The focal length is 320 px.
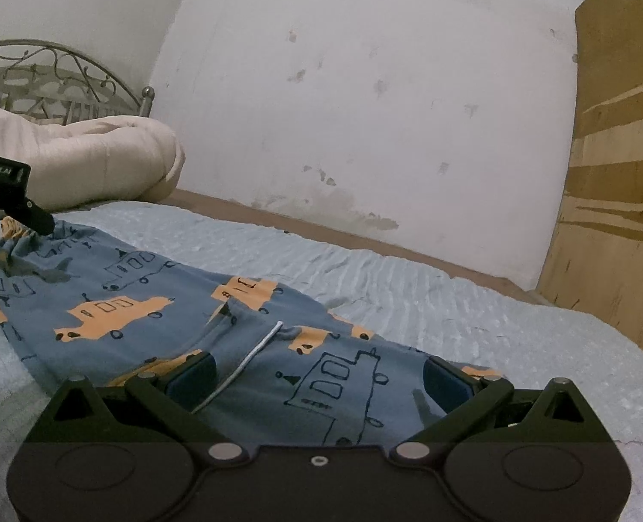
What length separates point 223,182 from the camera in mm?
1531

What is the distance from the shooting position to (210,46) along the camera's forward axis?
1.408 metres

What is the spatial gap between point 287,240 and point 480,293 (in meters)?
0.351

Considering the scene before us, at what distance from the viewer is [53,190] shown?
407 mm

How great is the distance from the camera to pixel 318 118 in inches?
54.22

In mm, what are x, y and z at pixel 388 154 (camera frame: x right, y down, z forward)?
(291, -473, 1343)

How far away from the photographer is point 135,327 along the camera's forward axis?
6.51 inches

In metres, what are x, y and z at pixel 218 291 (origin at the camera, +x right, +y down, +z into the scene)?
(-0.084, 0.025, 0.255)

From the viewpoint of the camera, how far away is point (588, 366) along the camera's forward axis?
29.2 centimetres

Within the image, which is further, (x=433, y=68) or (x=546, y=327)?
(x=433, y=68)

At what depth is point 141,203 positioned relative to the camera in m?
0.634

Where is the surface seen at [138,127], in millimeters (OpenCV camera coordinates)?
(-530, -401, 771)

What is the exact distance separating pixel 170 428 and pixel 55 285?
0.650 feet

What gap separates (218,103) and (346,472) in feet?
5.703

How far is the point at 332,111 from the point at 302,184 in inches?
14.58

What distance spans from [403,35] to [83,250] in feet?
5.145

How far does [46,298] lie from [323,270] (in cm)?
34.8

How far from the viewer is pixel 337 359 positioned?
0.183m

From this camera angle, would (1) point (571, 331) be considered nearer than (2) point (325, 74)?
Yes

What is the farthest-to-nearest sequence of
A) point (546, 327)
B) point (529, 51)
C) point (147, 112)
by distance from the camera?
1. point (147, 112)
2. point (529, 51)
3. point (546, 327)

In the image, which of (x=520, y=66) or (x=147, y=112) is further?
(x=147, y=112)

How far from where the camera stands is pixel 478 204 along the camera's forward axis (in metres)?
1.289

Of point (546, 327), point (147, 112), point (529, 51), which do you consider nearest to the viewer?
point (546, 327)
